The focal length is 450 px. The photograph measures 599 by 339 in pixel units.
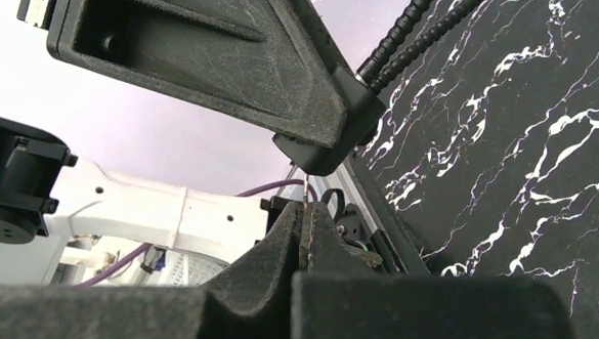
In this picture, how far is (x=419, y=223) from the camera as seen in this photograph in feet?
1.57

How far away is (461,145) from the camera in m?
0.46

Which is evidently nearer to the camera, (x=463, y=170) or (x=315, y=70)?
(x=315, y=70)

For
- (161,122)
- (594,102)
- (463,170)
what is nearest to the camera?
(594,102)

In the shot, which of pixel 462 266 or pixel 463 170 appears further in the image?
pixel 463 170

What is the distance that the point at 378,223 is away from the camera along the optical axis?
1.763ft

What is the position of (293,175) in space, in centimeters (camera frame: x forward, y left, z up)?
(80.6, 1.0, -1.1)

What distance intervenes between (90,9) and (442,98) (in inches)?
17.85

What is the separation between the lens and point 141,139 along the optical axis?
731 mm

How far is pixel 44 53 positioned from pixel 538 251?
2.170 feet

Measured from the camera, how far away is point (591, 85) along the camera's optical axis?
0.35m

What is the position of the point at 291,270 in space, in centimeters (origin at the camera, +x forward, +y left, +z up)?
(8.7, 0.1, -2.0)

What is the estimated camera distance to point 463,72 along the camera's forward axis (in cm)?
49.7

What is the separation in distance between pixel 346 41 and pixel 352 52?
2.2 cm

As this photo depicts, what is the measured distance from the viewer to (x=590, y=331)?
291 mm

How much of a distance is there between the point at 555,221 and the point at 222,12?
12.64 inches

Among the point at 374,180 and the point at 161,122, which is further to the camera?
the point at 161,122

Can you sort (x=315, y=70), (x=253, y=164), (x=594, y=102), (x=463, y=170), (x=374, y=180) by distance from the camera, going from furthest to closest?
(x=253, y=164)
(x=374, y=180)
(x=463, y=170)
(x=594, y=102)
(x=315, y=70)

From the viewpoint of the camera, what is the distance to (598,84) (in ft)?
1.13

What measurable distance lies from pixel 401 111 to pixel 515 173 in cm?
21.6

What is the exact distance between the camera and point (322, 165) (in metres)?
0.13

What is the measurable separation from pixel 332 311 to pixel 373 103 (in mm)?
100

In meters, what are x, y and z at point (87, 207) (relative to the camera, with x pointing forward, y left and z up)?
(0.398, 0.184, -0.033)
